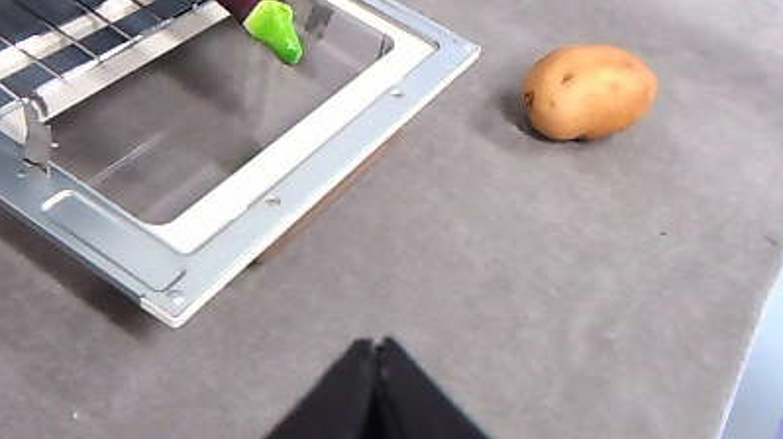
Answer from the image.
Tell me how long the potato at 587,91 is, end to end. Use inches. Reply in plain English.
Estimated 3.5 in.
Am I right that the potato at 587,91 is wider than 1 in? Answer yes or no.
yes
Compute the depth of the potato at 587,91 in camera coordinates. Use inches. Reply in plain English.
The depth is 22.3 in.
